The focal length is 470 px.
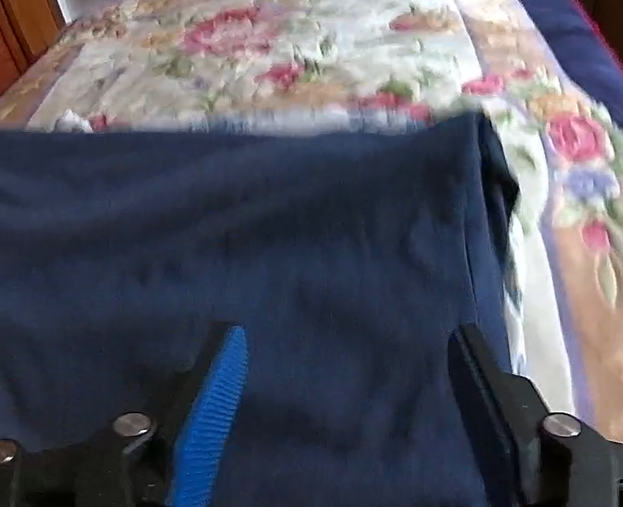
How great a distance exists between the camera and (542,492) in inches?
2.53

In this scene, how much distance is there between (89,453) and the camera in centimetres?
7.1

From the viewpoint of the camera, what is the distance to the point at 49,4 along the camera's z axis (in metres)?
1.814

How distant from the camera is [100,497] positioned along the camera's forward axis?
61 mm

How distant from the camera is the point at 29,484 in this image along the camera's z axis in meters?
0.064

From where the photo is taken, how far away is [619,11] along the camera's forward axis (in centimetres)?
132.4
